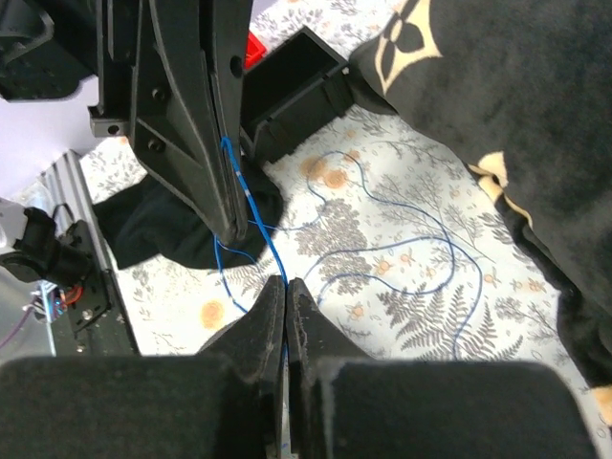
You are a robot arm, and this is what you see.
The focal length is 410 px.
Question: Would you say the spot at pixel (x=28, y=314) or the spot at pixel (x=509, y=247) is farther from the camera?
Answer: The spot at pixel (x=28, y=314).

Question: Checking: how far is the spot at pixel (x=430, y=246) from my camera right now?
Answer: 467 mm.

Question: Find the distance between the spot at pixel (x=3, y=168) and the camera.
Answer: 772 mm.

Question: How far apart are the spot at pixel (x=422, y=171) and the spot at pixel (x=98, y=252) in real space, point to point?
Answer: 508 mm.

